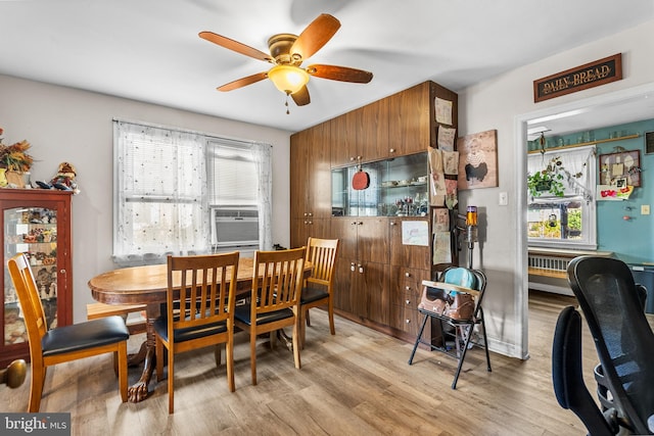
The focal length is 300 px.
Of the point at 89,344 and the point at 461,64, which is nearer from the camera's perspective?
the point at 89,344

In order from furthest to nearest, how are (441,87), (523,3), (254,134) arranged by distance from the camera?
(254,134), (441,87), (523,3)

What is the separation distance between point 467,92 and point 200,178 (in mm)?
3104

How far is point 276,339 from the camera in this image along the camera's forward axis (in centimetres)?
286

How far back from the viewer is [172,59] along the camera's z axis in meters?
2.42

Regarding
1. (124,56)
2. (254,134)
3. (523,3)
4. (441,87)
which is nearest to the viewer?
(523,3)

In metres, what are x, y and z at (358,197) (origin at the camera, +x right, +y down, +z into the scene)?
(0.37, -0.24, 3.55)

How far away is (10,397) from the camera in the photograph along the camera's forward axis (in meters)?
2.00

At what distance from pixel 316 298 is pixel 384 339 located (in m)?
0.83

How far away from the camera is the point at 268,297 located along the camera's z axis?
232cm

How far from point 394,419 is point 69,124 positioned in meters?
3.82

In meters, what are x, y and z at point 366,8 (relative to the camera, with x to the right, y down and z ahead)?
(0.24, -1.28, 1.82)

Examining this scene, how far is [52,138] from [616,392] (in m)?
4.25

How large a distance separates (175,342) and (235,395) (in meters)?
0.56

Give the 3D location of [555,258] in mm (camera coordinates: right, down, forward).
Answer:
(3369, 603, 4418)

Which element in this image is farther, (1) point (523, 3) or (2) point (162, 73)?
(2) point (162, 73)

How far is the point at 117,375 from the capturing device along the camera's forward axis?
227 cm

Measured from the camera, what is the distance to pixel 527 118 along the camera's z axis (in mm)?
2529

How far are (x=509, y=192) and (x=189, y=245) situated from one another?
11.3 feet

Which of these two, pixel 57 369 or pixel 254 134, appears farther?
pixel 254 134

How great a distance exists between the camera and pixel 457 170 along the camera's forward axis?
2934 mm

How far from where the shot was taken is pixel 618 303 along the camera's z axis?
107 cm

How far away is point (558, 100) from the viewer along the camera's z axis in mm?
2373
